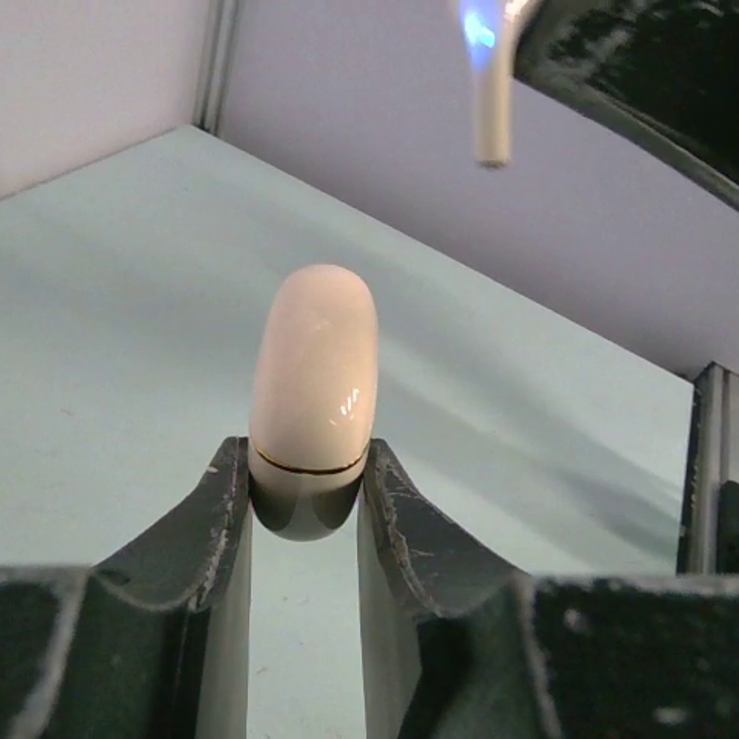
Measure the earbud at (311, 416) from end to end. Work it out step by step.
Actual size ~ 5.2 cm
Opposite edges: (297, 540), (330, 265)
Size in the image = sqrt((330 - 297)**2 + (540 - 265)**2) = 277 px
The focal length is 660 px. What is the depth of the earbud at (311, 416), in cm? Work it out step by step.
Distance = focal length * actual size / size in the image = 660 * 5.2 / 277 = 12.4 cm
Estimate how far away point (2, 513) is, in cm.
42.1
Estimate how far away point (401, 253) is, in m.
0.783
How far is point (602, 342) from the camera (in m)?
0.762
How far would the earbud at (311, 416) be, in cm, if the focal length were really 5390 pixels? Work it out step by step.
Distance = focal length * actual size / size in the image = 5390 * 5.2 / 277 = 101.2 cm
